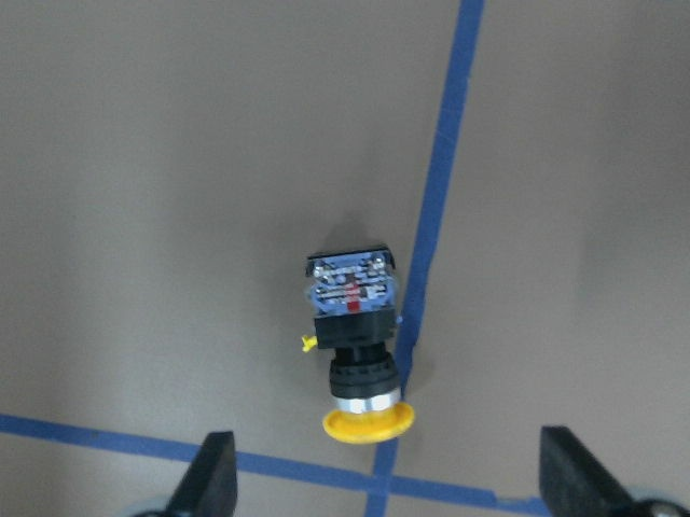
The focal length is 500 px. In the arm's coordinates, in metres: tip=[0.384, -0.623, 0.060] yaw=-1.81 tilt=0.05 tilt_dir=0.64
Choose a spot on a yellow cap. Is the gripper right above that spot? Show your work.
Yellow cap: at (374, 425)
Where the gripper would land: (382, 399)
Error right in the image: about -0.002 m
Error up in the image: about -0.011 m
Image right, in the arm's axes = (cos(yaw), sin(yaw)) = (cos(-1.81), sin(-1.81)) = (-0.237, -0.972)
Image up, in the arm's axes = (-sin(yaw), cos(yaw)) = (0.972, -0.237)
Move = error right * image right + error up * image up = -0.002 * (-0.237, -0.972) + (-0.011) * (0.972, -0.237) = (-0.010, 0.005) m
Goal = tip + move = (0.384, -0.623) + (-0.010, 0.005) = (0.374, -0.618) m
Distance to move = sqrt((-0.010)^2 + 0.005^2) = 0.011 m
Lined up (within 0.02 m)? 0.011 < 0.02, so yes
